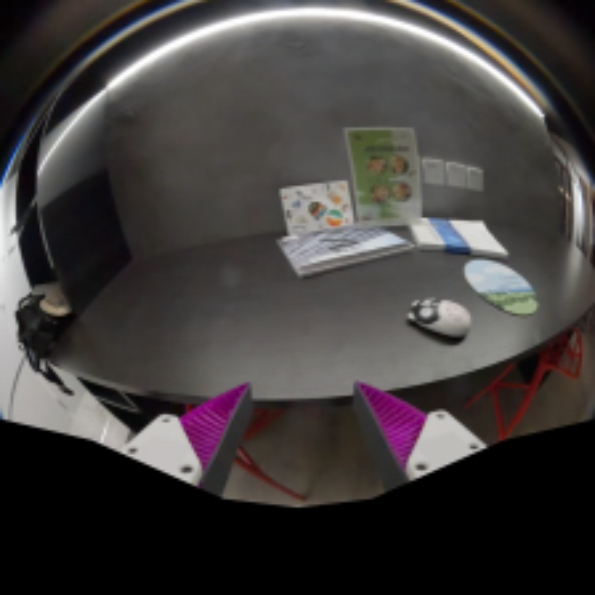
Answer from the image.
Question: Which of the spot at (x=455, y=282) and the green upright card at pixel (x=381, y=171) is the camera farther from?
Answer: That would be the green upright card at pixel (x=381, y=171).

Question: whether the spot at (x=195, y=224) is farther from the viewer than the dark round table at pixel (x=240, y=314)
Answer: yes

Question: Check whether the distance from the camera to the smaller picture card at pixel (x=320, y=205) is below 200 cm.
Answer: yes

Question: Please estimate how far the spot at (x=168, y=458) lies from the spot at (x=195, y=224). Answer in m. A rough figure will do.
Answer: I'd say 0.83 m.

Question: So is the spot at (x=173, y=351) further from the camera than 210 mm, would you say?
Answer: yes

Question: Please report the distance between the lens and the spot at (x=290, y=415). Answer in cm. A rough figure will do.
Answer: Close to 125 cm.

